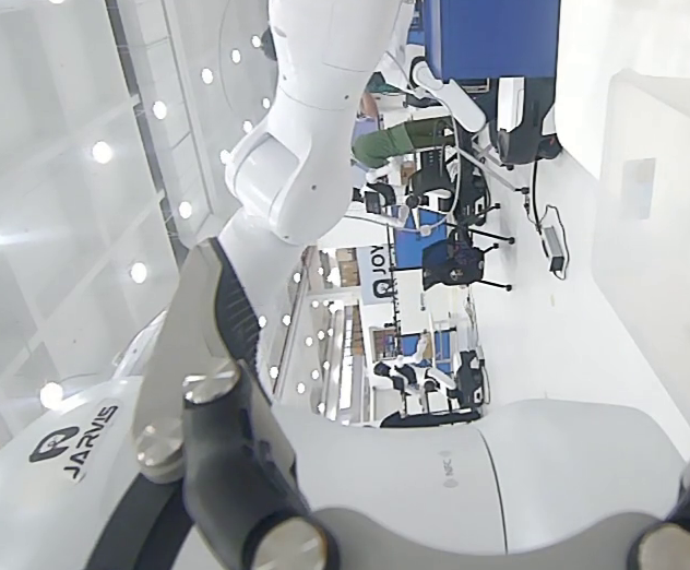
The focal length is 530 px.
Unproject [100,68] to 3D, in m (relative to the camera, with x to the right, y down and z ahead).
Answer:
(-2.358, -2.136, 5.425)

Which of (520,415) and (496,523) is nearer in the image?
(496,523)

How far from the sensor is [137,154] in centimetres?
595.5

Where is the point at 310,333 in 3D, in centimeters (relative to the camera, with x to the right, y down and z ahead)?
(-30.3, 51.0, 622.1)

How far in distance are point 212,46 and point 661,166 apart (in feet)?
25.36

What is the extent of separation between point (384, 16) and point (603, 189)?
245 millimetres

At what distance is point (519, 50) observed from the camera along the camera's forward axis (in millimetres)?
1331

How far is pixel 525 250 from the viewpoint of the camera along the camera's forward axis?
3.28 metres

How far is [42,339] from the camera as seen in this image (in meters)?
4.90

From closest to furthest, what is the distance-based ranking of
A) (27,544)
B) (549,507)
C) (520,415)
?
(27,544), (549,507), (520,415)

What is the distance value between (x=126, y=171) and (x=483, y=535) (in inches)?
236.89

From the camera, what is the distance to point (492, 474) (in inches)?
18.68

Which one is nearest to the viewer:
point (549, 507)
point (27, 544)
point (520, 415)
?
point (27, 544)

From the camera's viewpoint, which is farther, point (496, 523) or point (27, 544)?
point (496, 523)

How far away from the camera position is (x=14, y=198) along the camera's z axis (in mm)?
4595

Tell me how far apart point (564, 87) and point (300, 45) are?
42.2 cm

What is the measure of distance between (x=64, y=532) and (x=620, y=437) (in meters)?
0.46

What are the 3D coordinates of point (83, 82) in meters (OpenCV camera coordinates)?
(-2.408, -1.906, 5.219)

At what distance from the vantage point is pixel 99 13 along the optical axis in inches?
210.63

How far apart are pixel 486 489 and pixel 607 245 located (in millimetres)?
241

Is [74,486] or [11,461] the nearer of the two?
[74,486]

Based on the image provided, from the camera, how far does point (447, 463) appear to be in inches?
19.47

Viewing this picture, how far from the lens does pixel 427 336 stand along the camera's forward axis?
4929 mm
